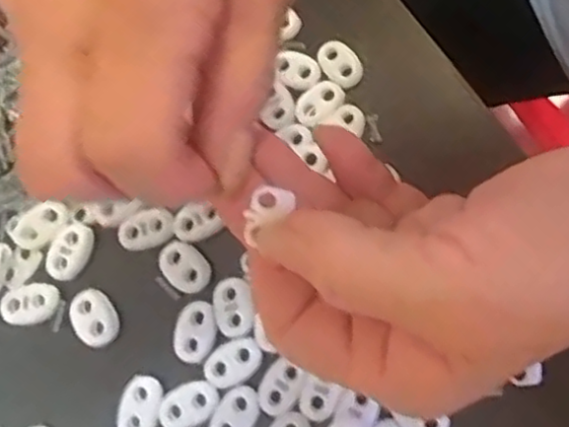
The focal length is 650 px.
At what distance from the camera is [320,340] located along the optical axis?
190 mm

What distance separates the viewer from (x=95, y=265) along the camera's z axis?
311 millimetres

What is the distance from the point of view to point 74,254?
30.3 centimetres

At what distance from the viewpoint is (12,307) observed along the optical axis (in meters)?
0.31

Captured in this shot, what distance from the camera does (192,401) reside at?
0.927ft

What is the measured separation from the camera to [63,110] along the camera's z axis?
0.18 metres

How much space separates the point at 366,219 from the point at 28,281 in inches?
6.30

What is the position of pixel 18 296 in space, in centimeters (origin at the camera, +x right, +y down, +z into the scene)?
(-10.2, 2.9, 30.8)

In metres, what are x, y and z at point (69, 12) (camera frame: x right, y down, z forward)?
(-0.051, -0.051, 0.172)

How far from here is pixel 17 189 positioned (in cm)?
31.5

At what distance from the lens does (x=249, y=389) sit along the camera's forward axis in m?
0.28

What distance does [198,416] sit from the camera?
281 mm

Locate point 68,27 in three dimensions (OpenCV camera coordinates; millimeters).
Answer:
(-51, -48, 173)
